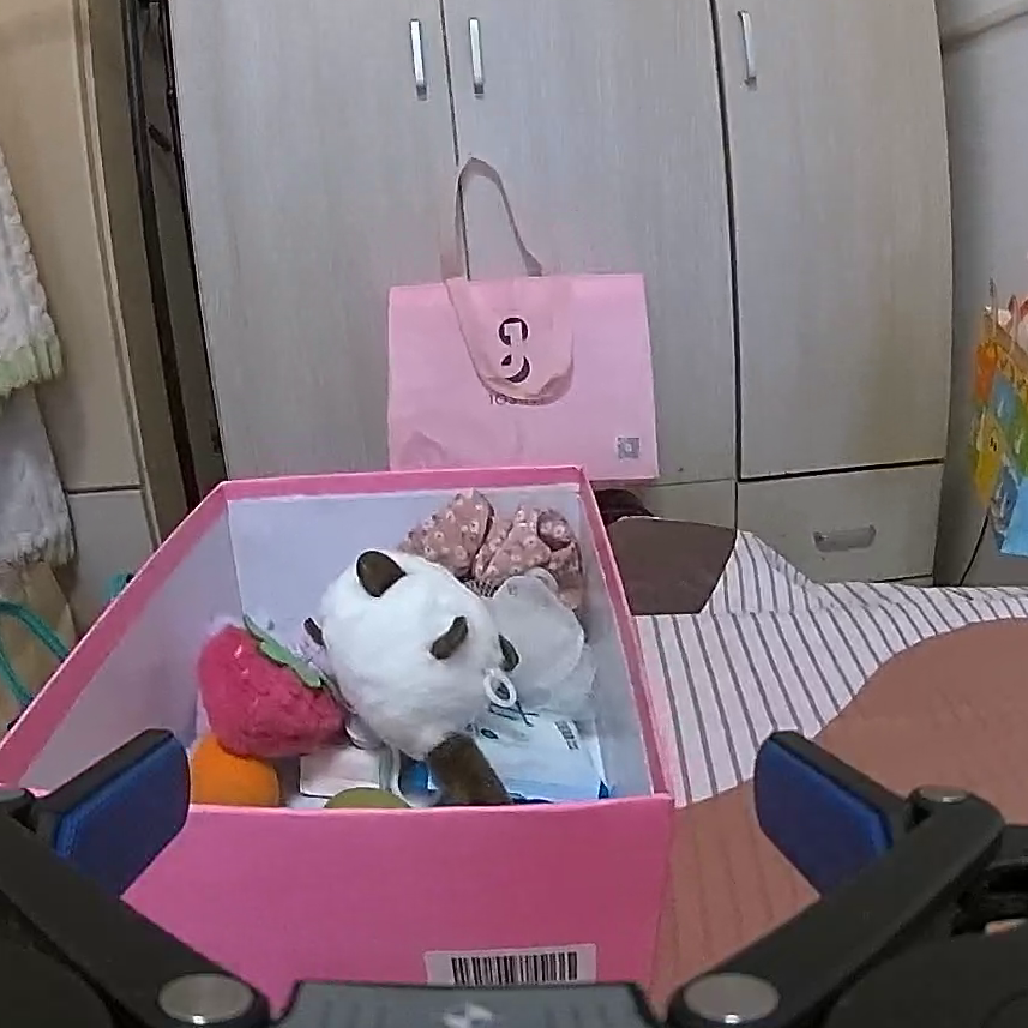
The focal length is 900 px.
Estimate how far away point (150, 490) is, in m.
1.333
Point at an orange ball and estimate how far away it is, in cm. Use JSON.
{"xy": [232, 781], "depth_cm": 35.6}
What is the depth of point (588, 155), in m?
1.063
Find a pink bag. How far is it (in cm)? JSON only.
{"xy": [525, 379], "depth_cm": 104.6}
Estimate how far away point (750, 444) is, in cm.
120.5
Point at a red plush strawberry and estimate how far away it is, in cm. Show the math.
Position in the image: (262, 697)
Opposite edges: (240, 621), (292, 757)
Apparent size = √((292 - 240)² + (757 - 621)²) = 146 px
Real size ≈ 6.3 cm
Depth = focal length × real size / apparent size = 900 × 6.3 / 146 = 38.8 cm
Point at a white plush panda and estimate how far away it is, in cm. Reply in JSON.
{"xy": [412, 649], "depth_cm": 34.3}
